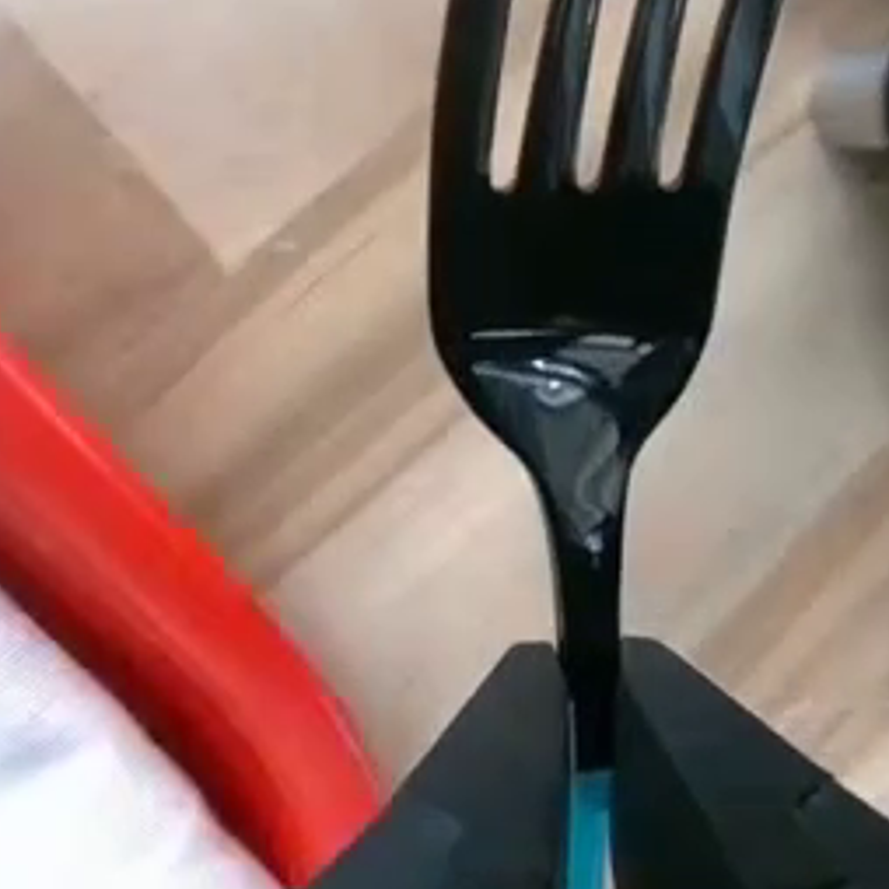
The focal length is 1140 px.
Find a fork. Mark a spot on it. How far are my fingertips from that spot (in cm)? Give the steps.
Where the fingertips would meet: pixel (581, 686), depth ≈ 10.9 cm
Fork: pixel (575, 264), depth ≈ 9.6 cm
Ahead = object depth - fingertip depth = 9.6 - 10.9 = -1.3 cm
Right of the fingertips ≈ -0.2 cm
Down from the fingertips ≈ -3.8 cm
Straight-line distance = √(ahead² + right² + down²) = √((-1.3)² + (-0.2)² + (-3.8)²) = 4.0 cm
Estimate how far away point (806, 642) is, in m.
0.164
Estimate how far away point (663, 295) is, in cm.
9.7
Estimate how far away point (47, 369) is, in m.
0.128
